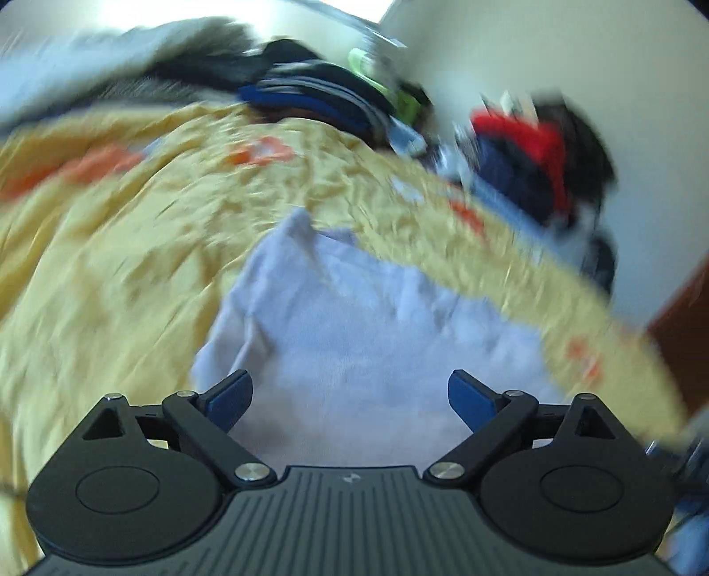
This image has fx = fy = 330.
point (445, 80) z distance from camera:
2.11 m
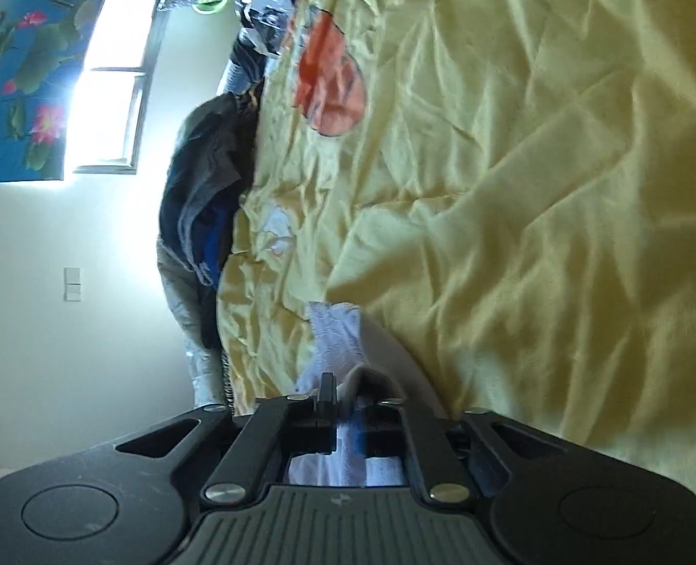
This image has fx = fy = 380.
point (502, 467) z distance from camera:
0.06 m
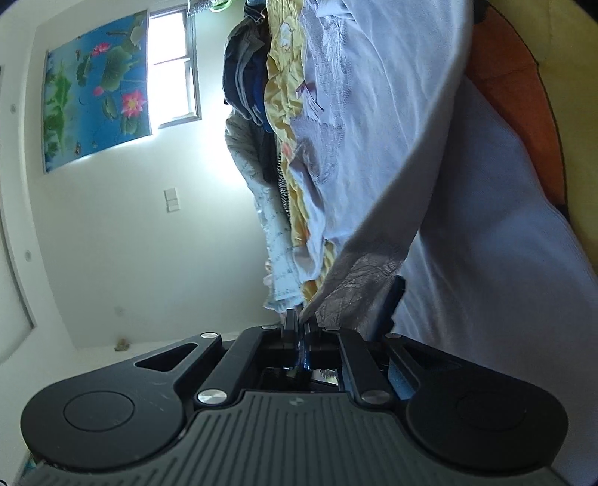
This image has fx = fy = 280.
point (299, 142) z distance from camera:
0.43 m
